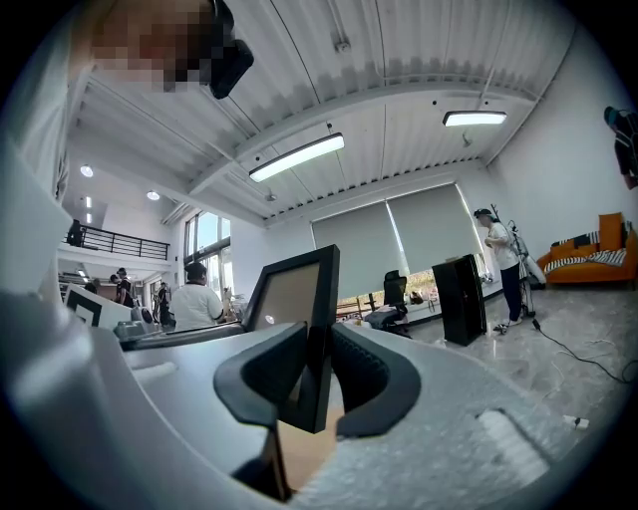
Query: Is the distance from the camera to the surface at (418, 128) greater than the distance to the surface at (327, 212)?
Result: no
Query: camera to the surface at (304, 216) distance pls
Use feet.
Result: 10.8
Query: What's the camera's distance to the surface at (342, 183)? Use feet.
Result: 8.7
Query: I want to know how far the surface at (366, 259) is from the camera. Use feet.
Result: 9.4
